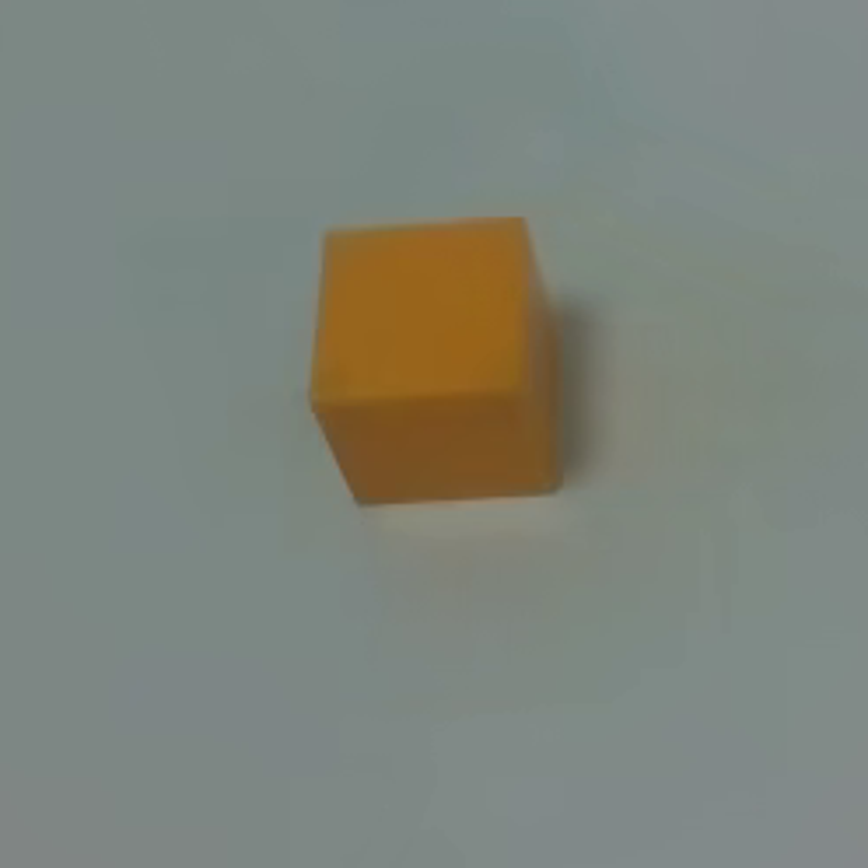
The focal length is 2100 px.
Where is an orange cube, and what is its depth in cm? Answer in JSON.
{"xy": [432, 358], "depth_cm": 37.6}
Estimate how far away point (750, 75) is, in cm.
45.9
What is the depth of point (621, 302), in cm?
43.1
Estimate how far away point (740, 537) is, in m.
0.392
